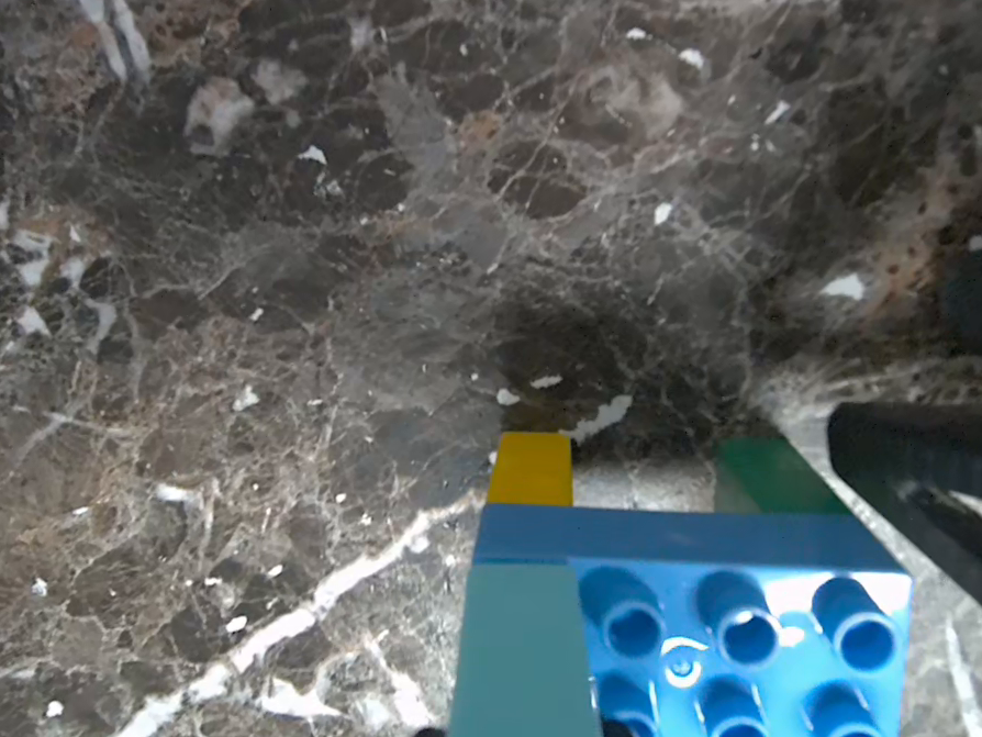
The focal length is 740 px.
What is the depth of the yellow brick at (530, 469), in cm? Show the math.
Actual size ≈ 1.6 cm
Edge pixels: (492, 469), (572, 469)
Size in the image = 572 - 492 = 80 px
Distance = focal length × actual size / size in the image = 740 × 1.6 / 80 = 14.8 cm
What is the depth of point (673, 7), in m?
0.149
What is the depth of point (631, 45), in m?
0.151
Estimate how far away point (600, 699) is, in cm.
10.8
